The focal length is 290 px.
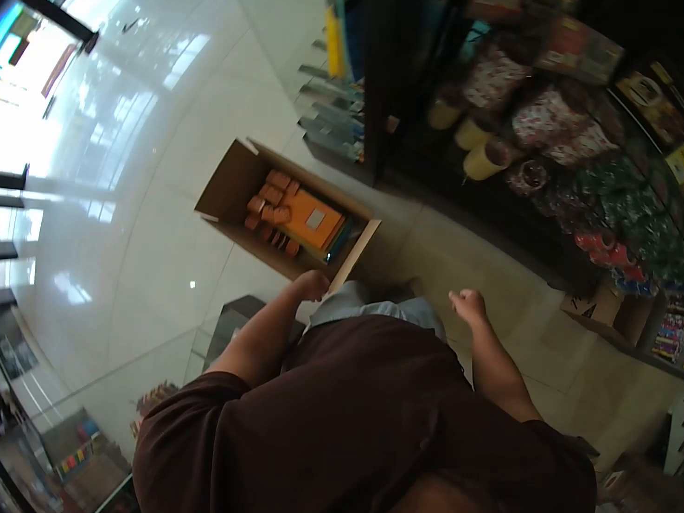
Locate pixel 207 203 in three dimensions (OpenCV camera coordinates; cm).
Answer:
(-53.5, -20.9, 102.1)

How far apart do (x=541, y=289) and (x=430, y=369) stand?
1403 millimetres

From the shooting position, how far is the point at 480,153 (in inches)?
26.25

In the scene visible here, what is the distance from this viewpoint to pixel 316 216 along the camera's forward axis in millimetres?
1286

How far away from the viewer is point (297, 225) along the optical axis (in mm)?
1298

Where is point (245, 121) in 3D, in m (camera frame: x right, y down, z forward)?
(-0.549, -0.749, 1.388)

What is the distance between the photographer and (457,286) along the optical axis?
1369 millimetres

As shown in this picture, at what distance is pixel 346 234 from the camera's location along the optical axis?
139.4 cm

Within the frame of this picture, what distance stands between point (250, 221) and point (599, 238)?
4.718 feet

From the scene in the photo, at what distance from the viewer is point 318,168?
52.72 inches

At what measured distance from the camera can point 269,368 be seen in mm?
365

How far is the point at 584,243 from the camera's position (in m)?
0.72

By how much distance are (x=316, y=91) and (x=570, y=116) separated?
710 millimetres

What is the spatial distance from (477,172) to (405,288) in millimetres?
692

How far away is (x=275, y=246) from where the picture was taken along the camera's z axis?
1382 millimetres

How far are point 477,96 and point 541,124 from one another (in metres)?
0.16

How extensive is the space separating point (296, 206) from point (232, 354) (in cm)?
101.2

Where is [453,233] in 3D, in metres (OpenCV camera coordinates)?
(0.574, -0.120, 1.391)
